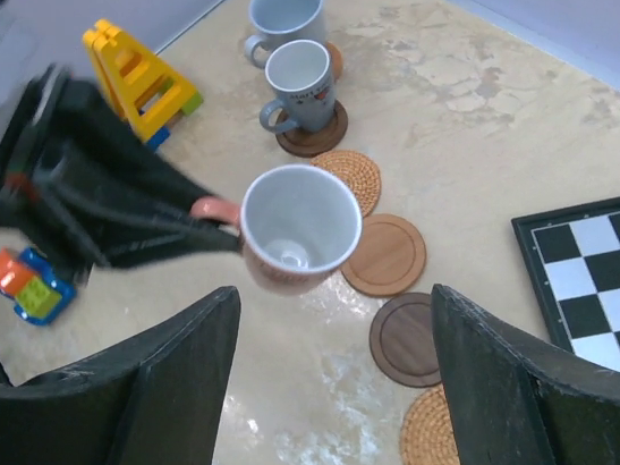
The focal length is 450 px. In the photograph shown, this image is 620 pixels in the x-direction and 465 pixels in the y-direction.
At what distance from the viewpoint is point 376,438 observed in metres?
0.393

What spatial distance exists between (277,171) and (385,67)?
14.33 inches

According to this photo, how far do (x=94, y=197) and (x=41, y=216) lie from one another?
3.0 centimetres

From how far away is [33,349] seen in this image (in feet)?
1.669

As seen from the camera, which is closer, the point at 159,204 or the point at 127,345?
the point at 127,345

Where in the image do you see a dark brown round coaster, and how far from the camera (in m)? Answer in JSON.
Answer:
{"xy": [405, 337], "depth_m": 0.416}

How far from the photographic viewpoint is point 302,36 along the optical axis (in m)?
0.489

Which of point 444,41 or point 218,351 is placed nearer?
point 218,351

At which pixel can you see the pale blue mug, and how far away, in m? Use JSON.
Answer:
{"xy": [286, 8], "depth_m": 0.528}

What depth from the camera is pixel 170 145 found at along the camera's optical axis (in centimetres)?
58.5

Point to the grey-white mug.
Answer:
[298,82]

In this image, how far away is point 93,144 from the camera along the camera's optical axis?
22.8 centimetres

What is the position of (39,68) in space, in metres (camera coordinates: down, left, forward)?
(-0.218, 0.361, 0.615)

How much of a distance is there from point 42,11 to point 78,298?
14.33 inches

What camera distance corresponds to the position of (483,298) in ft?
1.378

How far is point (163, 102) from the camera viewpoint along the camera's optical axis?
0.562m

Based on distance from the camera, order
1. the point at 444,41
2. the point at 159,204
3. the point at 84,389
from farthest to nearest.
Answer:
the point at 444,41 > the point at 159,204 > the point at 84,389

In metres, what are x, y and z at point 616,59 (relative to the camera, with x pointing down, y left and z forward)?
(-0.199, -0.351, 0.490)

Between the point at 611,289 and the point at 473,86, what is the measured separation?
0.275 metres

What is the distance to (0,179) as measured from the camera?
0.199m
